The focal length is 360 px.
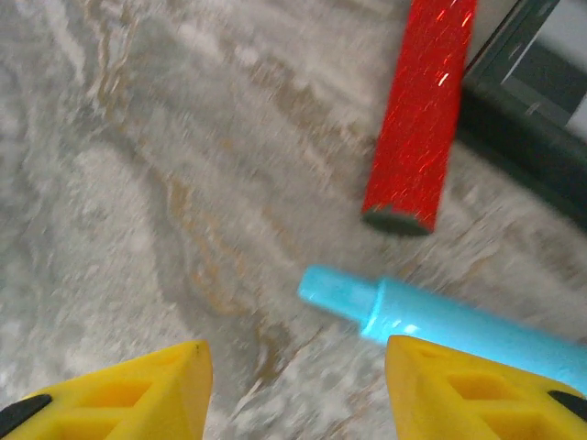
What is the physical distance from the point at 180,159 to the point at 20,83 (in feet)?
0.356

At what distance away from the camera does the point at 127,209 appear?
0.199 m

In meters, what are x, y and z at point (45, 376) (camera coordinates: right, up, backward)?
(-0.122, -0.077, -0.174)

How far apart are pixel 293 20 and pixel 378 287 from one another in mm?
186

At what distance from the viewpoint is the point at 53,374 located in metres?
0.174

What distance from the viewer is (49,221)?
0.194 m

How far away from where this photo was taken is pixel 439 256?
8.09 inches

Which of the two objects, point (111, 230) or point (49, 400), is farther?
point (111, 230)

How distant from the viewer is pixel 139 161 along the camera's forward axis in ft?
0.678

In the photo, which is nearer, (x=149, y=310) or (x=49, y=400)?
(x=49, y=400)

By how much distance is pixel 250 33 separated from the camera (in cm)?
23.6

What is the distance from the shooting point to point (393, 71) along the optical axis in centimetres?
23.6

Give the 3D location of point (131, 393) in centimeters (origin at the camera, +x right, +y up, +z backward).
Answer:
(-3.3, -3.5, -7.2)

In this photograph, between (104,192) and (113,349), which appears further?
(104,192)

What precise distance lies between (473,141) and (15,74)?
28.2cm

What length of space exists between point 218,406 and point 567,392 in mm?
155

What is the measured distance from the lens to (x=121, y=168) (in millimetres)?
205
